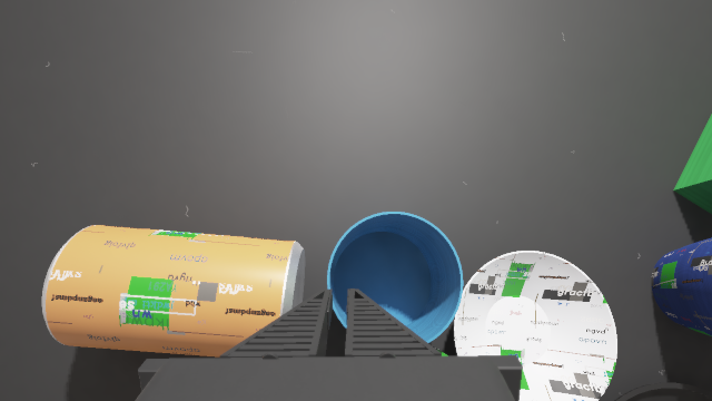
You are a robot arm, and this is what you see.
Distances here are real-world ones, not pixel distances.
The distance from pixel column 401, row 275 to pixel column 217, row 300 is 116 mm.
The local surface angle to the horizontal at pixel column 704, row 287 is 86°.
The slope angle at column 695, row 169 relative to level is 90°.
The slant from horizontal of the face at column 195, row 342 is 46°.
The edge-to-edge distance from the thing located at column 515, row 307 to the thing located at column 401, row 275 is 11 mm.
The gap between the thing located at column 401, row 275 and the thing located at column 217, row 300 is 16 mm.
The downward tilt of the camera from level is 77°.
